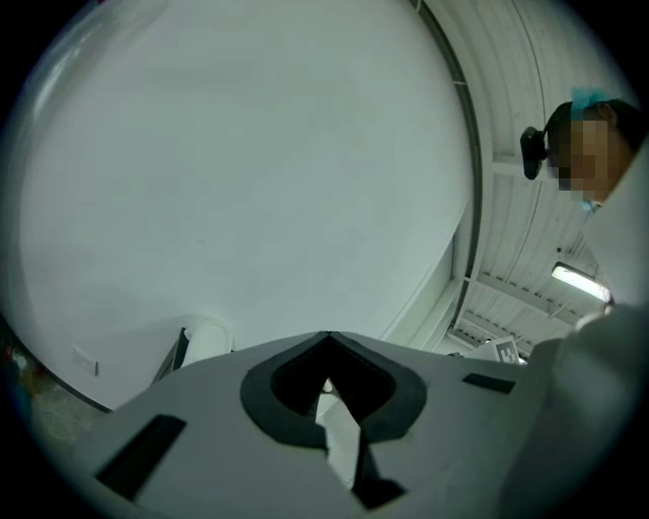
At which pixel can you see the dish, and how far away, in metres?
[206,339], 0.266 metres

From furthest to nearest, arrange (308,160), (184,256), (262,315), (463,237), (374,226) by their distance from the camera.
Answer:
(463,237) → (374,226) → (262,315) → (308,160) → (184,256)

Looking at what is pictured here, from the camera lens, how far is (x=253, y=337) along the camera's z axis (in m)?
0.335

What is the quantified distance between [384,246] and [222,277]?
0.471m

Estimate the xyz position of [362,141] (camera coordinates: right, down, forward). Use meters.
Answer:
(0.093, -0.298, 0.329)

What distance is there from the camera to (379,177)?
0.397 meters

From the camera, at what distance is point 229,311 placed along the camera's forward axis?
0.288 meters

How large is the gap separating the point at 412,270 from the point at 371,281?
0.985 feet

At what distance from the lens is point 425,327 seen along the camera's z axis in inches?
73.19

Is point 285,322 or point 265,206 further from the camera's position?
point 285,322

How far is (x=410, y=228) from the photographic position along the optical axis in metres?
0.559

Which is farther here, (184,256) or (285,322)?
(285,322)

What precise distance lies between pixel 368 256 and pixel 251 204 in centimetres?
35.6

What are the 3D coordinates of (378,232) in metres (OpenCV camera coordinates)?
(0.165, -0.080, 0.462)

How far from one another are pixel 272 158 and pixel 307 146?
0.260ft

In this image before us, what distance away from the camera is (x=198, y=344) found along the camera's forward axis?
0.245 m

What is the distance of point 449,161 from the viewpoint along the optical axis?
2.098 ft

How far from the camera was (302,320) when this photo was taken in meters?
0.404
